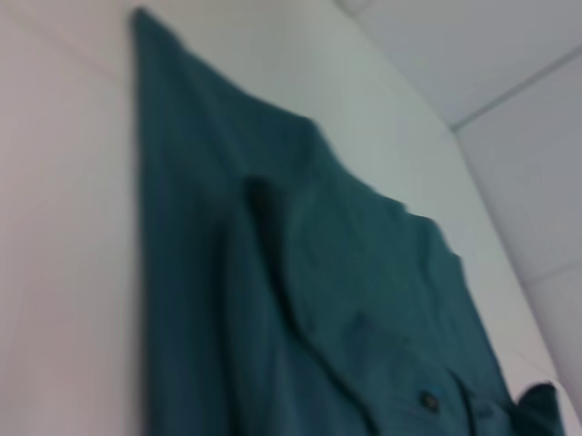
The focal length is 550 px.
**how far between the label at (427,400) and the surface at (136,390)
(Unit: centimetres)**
29

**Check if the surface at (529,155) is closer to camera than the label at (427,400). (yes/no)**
No.

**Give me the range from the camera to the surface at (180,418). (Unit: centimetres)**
24

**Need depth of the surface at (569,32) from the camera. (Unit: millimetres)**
1054

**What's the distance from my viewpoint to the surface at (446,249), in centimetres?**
67

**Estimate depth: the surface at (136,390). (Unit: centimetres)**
24

